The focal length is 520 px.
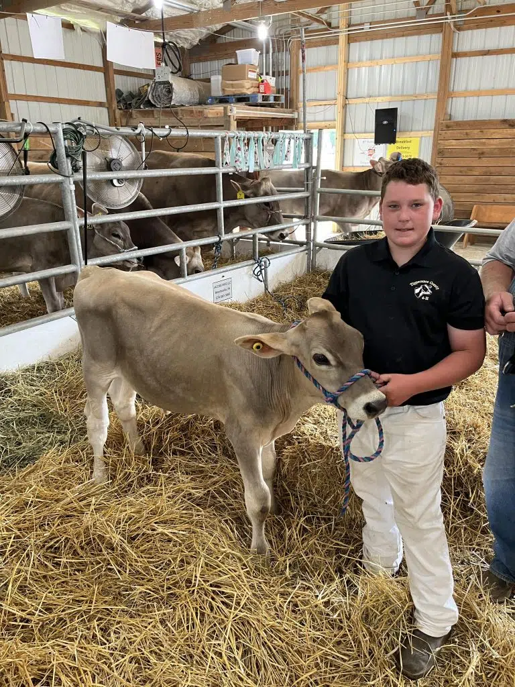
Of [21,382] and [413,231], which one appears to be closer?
[413,231]

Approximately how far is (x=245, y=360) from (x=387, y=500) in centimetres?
90

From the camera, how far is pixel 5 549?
244 cm

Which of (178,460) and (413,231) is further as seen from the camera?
(178,460)

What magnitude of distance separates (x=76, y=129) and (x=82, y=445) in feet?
7.75

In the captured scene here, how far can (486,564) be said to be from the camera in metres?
2.50

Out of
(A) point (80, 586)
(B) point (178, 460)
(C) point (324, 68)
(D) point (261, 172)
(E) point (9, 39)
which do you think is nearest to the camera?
(A) point (80, 586)

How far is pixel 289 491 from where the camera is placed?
2930 mm

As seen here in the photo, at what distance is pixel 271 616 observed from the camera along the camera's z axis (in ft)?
7.02

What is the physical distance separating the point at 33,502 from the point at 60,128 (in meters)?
2.64

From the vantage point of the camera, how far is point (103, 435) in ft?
10.00

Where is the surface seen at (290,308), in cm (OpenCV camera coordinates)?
(39, -40, 600)

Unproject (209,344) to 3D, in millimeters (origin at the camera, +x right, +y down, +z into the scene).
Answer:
(-237, 5, 2553)

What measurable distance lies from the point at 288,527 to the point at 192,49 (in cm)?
1544

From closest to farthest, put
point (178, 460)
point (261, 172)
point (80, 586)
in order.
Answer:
point (80, 586) → point (178, 460) → point (261, 172)

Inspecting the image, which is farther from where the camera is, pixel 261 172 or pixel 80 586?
pixel 261 172

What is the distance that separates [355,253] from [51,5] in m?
8.77

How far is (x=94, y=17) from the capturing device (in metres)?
10.5

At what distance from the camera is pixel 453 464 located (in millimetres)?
2938

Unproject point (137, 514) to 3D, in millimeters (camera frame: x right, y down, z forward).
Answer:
(-620, 882, 2656)

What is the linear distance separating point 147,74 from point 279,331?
13.7 meters

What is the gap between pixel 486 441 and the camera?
3.14 meters

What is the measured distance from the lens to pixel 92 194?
14.6 feet
